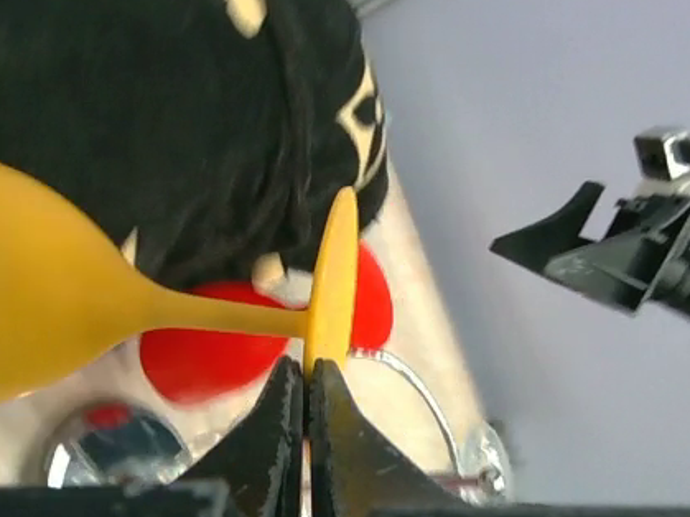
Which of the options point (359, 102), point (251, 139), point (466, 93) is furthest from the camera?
point (466, 93)

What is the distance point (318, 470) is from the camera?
8.5 cm

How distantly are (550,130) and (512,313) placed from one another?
11.50 inches

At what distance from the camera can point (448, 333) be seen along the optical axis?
3.444ft

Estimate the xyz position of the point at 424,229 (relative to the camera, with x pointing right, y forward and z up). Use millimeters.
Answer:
(132, 1100, 47)

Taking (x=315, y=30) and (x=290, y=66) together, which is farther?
(x=315, y=30)

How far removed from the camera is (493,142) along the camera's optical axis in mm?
1015

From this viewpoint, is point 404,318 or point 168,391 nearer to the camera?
point 168,391

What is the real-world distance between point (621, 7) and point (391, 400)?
1.994 feet

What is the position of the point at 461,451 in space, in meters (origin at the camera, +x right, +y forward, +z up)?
(0.076, 0.419, -0.127)

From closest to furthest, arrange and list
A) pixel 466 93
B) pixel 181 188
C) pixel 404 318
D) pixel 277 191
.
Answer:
pixel 181 188 < pixel 277 191 < pixel 404 318 < pixel 466 93

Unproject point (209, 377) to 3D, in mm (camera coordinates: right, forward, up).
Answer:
(-93, 433, -82)

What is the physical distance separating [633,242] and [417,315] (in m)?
0.489

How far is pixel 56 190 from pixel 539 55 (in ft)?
2.696

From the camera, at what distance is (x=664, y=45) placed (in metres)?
0.879

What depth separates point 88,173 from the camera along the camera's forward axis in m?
0.309

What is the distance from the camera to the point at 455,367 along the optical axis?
3.396ft

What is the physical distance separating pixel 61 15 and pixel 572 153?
0.807m

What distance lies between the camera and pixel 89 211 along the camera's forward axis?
1.026 ft

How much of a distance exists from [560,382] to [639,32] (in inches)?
20.75

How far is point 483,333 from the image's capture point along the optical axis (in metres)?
1.092

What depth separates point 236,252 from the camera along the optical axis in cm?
50.7

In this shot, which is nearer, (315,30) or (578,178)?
(315,30)
